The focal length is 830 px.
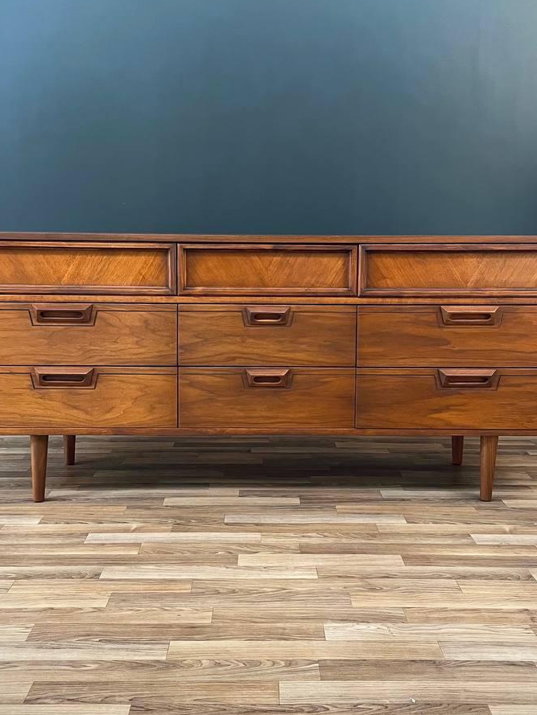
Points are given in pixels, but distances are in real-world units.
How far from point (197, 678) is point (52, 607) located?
363 millimetres

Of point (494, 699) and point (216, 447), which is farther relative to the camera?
point (216, 447)

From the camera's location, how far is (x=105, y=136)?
2.96 meters

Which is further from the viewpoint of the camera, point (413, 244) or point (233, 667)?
point (413, 244)

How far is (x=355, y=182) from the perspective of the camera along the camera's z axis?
2.99 metres

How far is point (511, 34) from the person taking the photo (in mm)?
2928

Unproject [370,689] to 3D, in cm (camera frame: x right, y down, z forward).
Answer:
(15, 50, 126)

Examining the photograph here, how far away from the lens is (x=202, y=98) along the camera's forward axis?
9.66 ft

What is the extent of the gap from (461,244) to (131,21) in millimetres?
1625

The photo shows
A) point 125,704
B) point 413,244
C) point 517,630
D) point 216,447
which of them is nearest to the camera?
point 125,704

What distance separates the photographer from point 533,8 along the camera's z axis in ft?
9.57

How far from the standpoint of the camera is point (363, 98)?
9.65ft

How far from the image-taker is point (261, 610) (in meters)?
1.51

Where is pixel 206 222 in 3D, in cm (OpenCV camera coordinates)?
(-23, -49, 301)

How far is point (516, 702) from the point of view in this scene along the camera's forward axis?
48.6 inches

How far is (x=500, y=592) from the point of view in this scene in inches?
62.9

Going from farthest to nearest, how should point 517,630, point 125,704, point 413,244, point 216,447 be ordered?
point 216,447 > point 413,244 > point 517,630 > point 125,704

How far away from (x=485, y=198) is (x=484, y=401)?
122 centimetres

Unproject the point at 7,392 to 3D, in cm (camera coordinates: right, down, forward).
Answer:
(-63, 8, 201)

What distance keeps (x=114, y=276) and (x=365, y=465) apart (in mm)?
941

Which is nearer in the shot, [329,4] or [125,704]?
[125,704]

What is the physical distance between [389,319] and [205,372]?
0.46 meters

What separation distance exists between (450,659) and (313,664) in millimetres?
224
